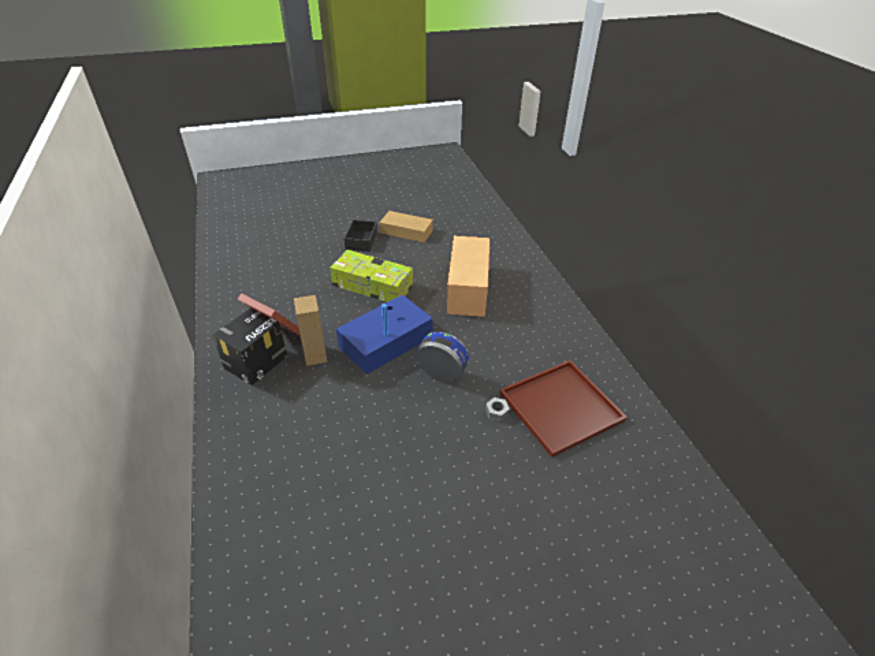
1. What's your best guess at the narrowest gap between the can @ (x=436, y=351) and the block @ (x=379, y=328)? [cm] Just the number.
3.8
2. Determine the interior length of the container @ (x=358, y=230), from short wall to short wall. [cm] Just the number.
7.5
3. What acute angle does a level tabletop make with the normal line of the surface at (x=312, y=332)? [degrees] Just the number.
0
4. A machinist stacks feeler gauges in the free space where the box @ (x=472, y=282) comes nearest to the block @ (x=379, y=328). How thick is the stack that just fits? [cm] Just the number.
6.3
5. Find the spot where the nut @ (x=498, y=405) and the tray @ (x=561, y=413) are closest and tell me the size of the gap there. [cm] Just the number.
0.8
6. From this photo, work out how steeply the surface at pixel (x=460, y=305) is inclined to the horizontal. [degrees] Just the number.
90
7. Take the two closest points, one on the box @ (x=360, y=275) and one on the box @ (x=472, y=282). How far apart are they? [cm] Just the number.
7.6
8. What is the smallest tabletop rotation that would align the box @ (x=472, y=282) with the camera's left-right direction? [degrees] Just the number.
85
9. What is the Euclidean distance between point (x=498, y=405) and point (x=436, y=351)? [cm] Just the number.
13.1
